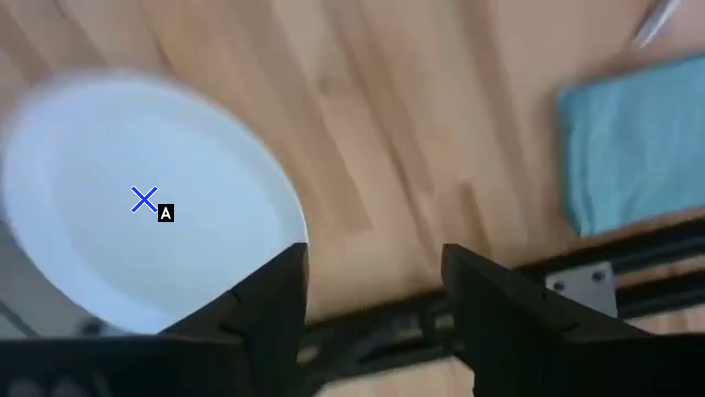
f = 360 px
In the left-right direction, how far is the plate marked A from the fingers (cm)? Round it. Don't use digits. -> Nineteen centimetres left
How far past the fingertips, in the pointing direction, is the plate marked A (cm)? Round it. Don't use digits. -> Twenty centimetres
